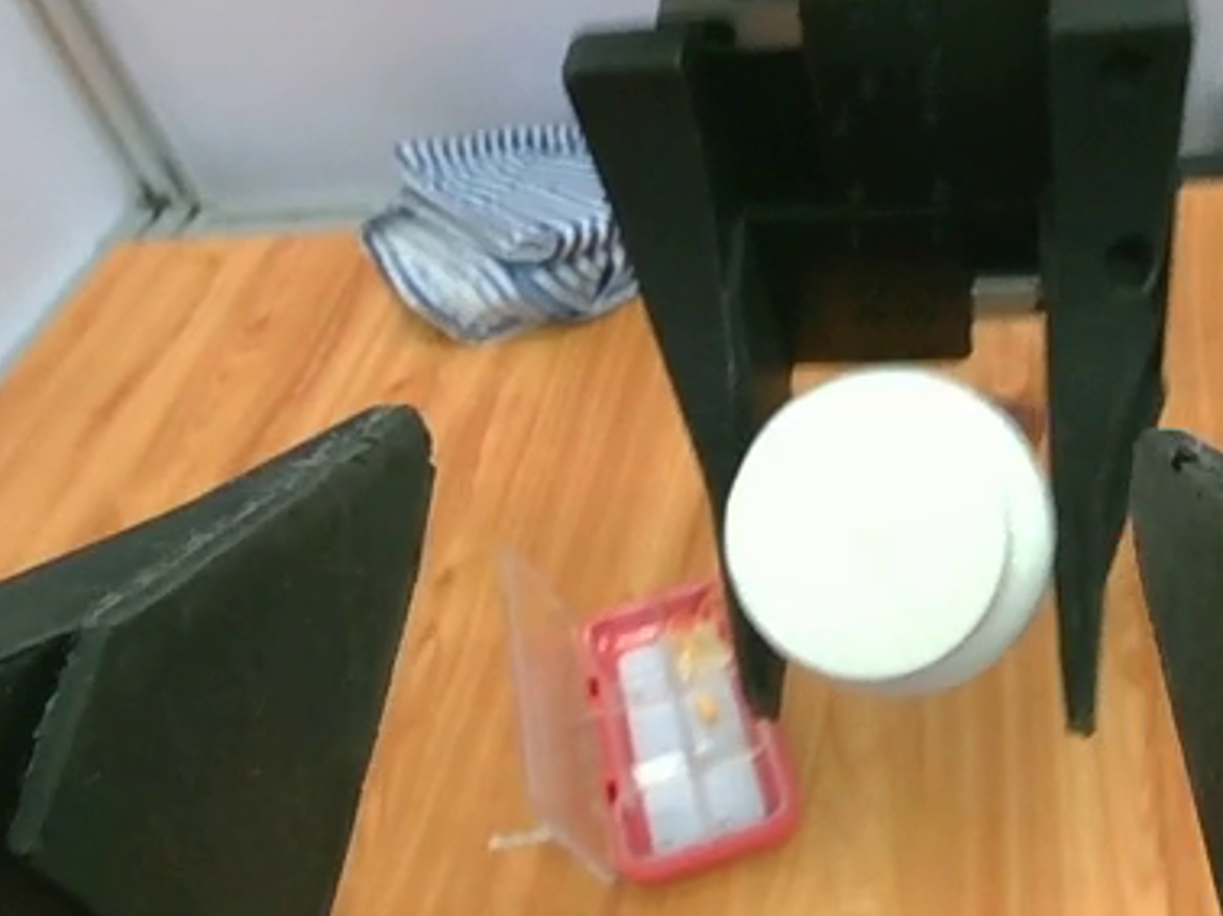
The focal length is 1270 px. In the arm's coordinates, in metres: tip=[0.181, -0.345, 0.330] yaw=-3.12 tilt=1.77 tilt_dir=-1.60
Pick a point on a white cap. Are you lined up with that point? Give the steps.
White cap: pixel (884, 496)
Going straight down, the gripper lands at: (810, 614)
Gap right in the image ≈ 0.012 m
Gap up in the image ≈ 0.012 m
Image right, in the arm's axes = (cos(yaw), sin(yaw)) = (cos(-3.12), sin(-3.12)) = (-1.000, -0.022)
Image up, in the arm's axes = (-sin(yaw), cos(yaw)) = (0.022, -1.000)
Move = gap right × image right + gap up × image up = 0.012 × (-1.000, -0.022) + 0.012 × (0.022, -1.000) = (-0.012, -0.012) m
Goal = tip + move = (0.181, -0.345) + (-0.012, -0.012) = (0.169, -0.357) m
Length of the move = √((-0.012)² + (-0.012)²) = 0.017 m
Lined up (within 0.02 m)? 0.017 < 0.02, so yes
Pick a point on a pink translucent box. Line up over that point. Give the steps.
Pink translucent box: pixel (661, 781)
Going straight down, the gripper lands at: (810, 614)
Gap right in the image ≈ -0.105 m
Gap up in the image ≈ 0.144 m (measured in the arm's xy plane; from this camera angle, the point appears below the landing spot)
Image right, in the arm's axes = (cos(yaw), sin(yaw)) = (cos(-3.12), sin(-3.12)) = (-1.000, -0.022)
Image up, in the arm's axes = (-sin(yaw), cos(yaw)) = (0.022, -1.000)
Move = gap right × image right + gap up × image up = -0.105 × (-1.000, -0.022) + 0.144 × (0.022, -1.000) = (0.108, -0.142) m
Goal = tip + move = (0.181, -0.345) + (0.108, -0.142) = (0.289, -0.487) m
Length of the move = √(0.108² + (-0.142)²) = 0.178 m
Already lined up (within 0.02 m)? 0.178 ≥ 0.02, so no
